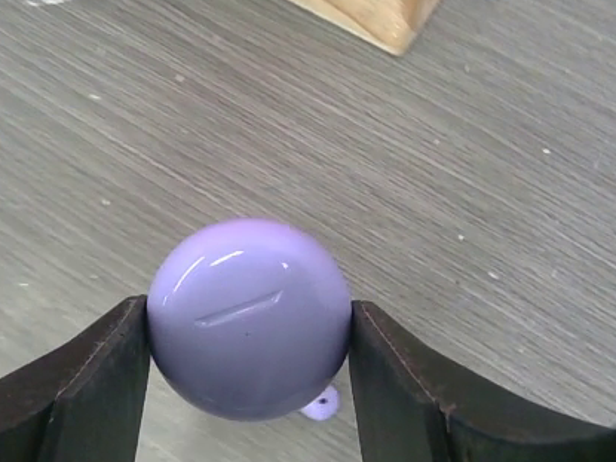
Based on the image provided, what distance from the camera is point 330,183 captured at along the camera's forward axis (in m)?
0.27

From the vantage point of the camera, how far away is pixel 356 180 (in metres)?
0.27

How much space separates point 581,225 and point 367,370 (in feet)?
0.60

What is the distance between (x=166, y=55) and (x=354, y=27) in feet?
0.30

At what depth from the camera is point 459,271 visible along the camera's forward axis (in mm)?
263

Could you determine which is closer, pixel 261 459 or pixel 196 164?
pixel 261 459

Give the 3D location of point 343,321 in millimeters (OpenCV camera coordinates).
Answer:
(8, 21, 133)

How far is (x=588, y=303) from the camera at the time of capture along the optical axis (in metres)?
0.26

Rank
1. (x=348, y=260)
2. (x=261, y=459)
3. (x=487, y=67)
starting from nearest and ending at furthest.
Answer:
(x=261, y=459) → (x=348, y=260) → (x=487, y=67)

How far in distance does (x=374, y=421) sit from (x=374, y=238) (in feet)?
0.51

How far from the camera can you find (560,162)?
27.6cm

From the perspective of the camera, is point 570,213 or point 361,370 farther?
point 570,213

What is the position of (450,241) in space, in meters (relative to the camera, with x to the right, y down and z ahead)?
(0.063, 0.005, 0.266)

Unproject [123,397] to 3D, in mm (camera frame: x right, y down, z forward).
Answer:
(-38, 34, 117)

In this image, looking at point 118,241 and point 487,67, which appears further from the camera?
point 487,67

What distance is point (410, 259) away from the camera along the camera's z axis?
0.26 metres

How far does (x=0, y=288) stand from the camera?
255 millimetres

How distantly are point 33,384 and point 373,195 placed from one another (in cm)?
20.1

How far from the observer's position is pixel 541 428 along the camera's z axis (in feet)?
0.23

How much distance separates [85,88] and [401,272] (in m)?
0.17

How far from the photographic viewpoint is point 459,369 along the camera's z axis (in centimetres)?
9.9

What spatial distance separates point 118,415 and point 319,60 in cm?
21.5

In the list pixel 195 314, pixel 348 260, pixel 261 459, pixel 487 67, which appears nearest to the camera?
pixel 195 314
